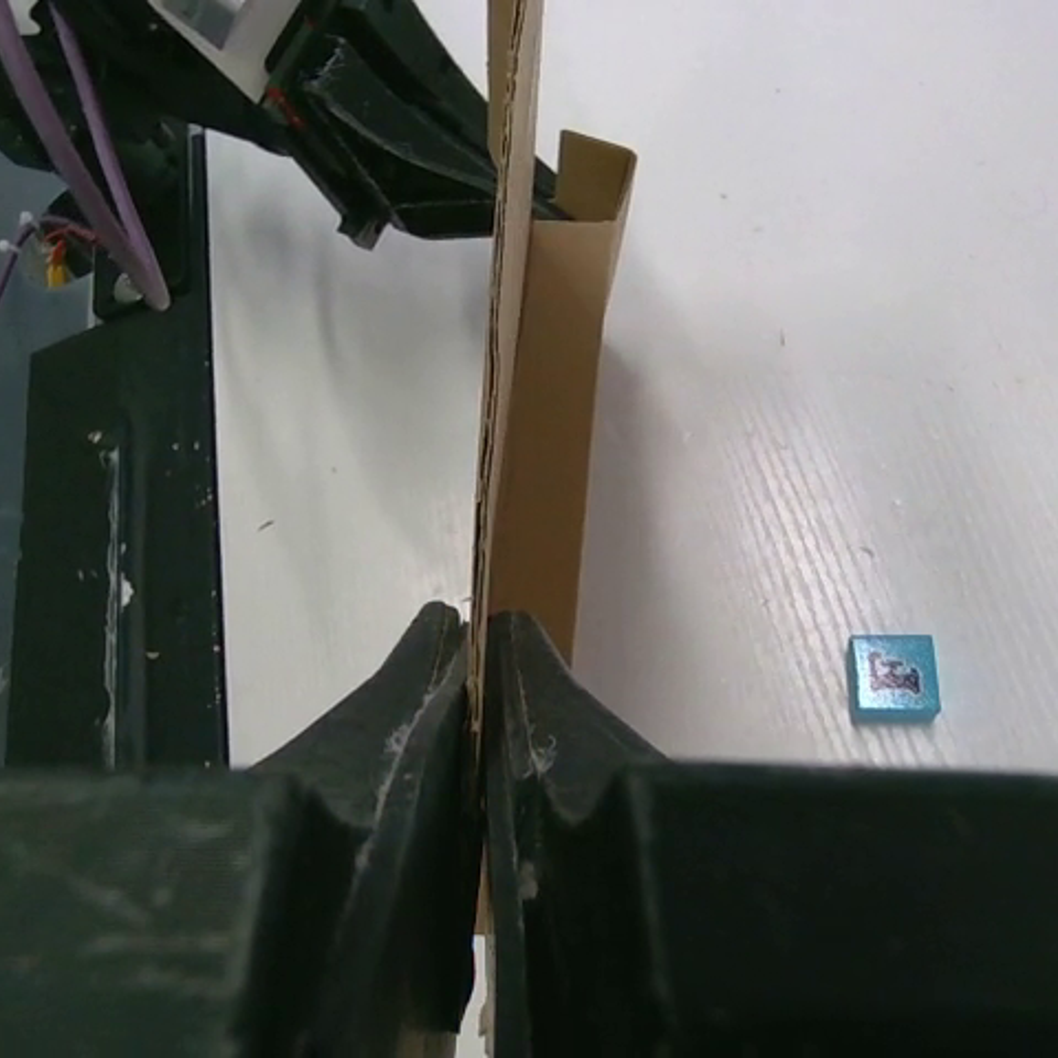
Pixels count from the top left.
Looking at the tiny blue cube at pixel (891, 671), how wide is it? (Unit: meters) 0.030m
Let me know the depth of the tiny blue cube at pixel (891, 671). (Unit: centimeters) 31.4cm
